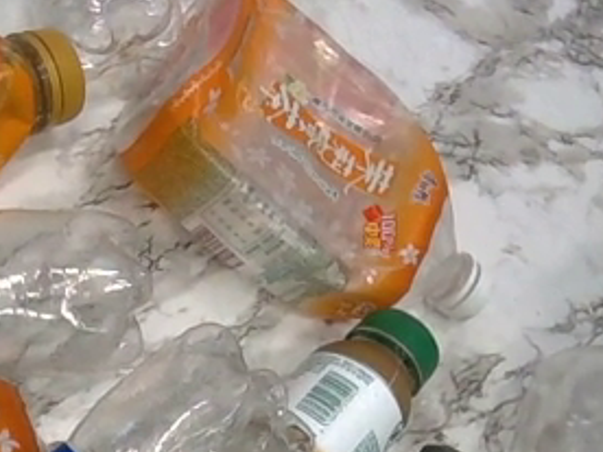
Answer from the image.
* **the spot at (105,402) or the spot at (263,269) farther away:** the spot at (263,269)
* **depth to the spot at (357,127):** 16.5 inches
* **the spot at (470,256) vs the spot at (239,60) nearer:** the spot at (239,60)
